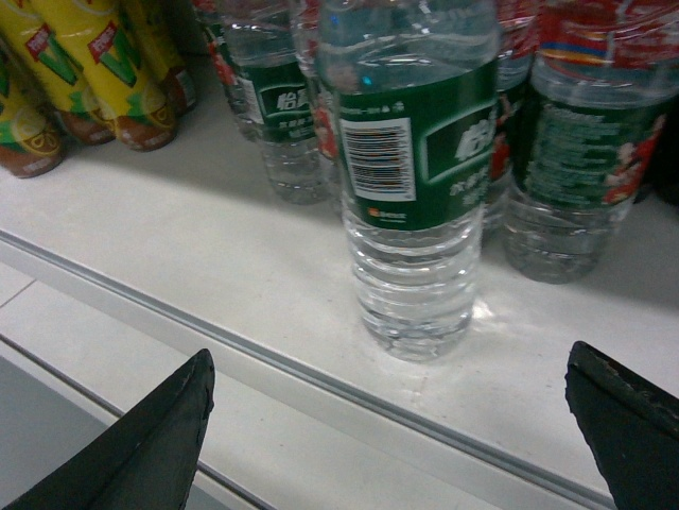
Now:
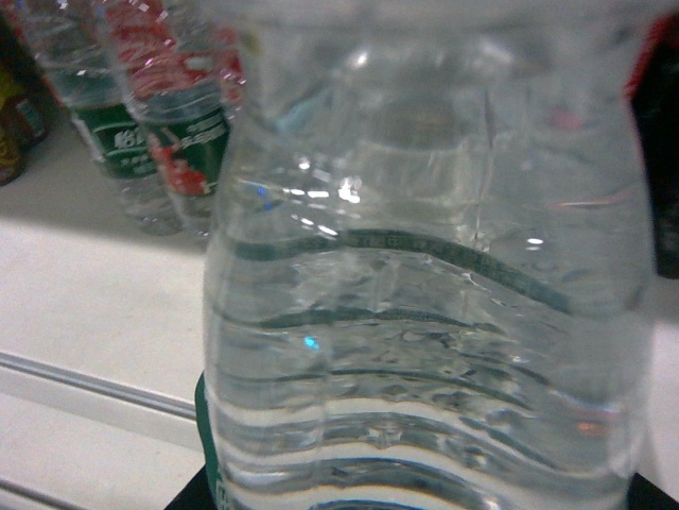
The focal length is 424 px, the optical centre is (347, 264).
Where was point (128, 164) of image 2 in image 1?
[286, 127]
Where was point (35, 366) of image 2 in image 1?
[183, 315]
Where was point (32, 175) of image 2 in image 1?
[183, 140]
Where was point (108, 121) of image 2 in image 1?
[275, 82]
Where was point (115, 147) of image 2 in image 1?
[277, 108]
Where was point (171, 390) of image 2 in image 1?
[310, 358]
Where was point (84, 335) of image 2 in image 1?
[227, 292]
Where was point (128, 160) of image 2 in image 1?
[286, 124]
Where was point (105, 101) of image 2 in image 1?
[278, 60]
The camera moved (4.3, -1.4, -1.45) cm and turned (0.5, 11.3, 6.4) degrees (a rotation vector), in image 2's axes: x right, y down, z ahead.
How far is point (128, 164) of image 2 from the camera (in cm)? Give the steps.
Same point in image 1: (286, 127)
Lens distortion: small
Without the rotation = (286, 127) rotated by (-0.5, -11.3, -6.4) degrees = (182, 137)
Parallax in x = 182 - 128 = 54 px
Pixels from centre = 182 - 347 = -165 px
Depth = (focal length * move right - pixels from centre * move ahead) / parallax = (424 * 4.3 - (-165) * (-1.45)) / 54 = (1823.2 - 239.25) / 54 = 1583.95 / 54 = 29.3 cm
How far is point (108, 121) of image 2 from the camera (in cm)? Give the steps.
Same point in image 1: (275, 82)
Lens distortion: small
Without the rotation = (275, 82) rotated by (-0.5, -11.3, -6.4) degrees = (164, 90)
Parallax in x = 164 - 108 = 56 px
Pixels from centre = 164 - 347 = -183 px
Depth = (focal length * move right - pixels from centre * move ahead) / parallax = (424 * 4.3 - (-183) * (-1.45)) / 56 = (1823.2 - 265.35) / 56 = 1557.85 / 56 = 27.8 cm
